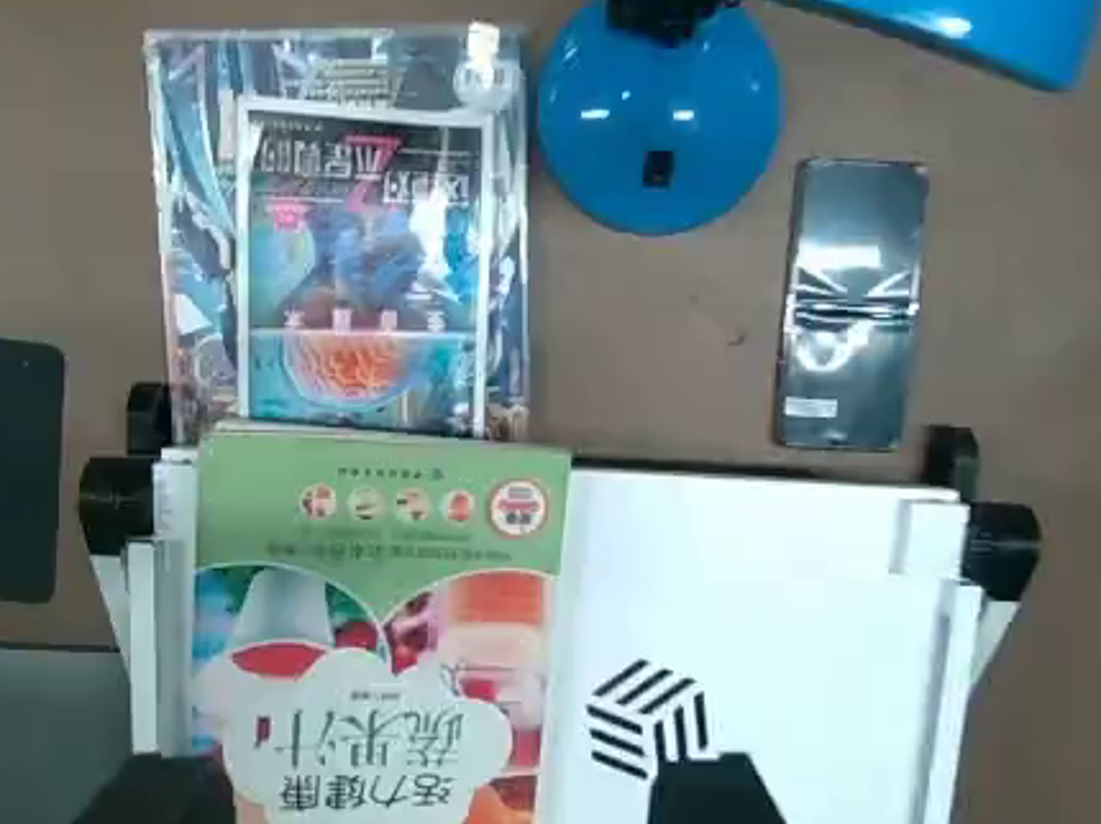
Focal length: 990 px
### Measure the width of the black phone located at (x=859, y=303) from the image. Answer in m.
roughly 0.078 meters

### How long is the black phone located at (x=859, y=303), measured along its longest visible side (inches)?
roughly 6.6 inches

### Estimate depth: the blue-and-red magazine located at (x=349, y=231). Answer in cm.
roughly 55.0 centimeters

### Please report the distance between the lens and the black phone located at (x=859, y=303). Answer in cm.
roughly 57.7 centimeters

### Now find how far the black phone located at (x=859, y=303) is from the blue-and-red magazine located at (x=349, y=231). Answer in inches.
roughly 11.7 inches

